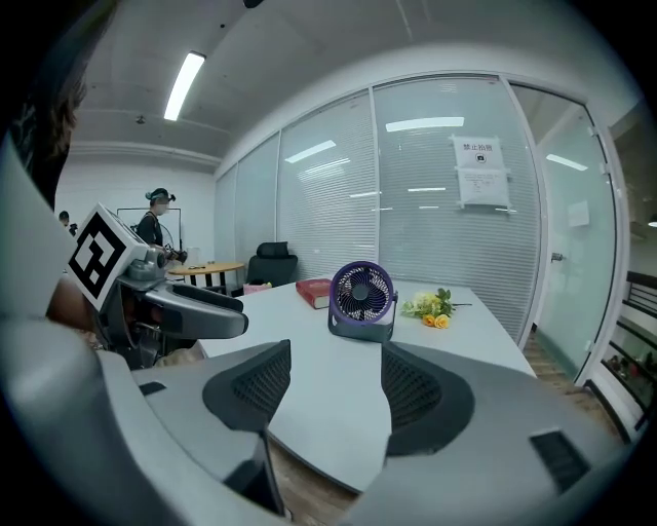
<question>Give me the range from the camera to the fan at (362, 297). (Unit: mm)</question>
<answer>354</answer>
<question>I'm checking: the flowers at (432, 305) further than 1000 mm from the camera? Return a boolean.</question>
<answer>False</answer>
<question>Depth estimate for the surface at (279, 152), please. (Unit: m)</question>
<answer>1.536</answer>
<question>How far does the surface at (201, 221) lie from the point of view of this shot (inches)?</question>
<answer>105.1</answer>
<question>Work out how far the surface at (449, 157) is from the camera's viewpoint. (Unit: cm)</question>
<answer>74.1</answer>
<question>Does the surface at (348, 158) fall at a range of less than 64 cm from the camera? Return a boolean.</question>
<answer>False</answer>
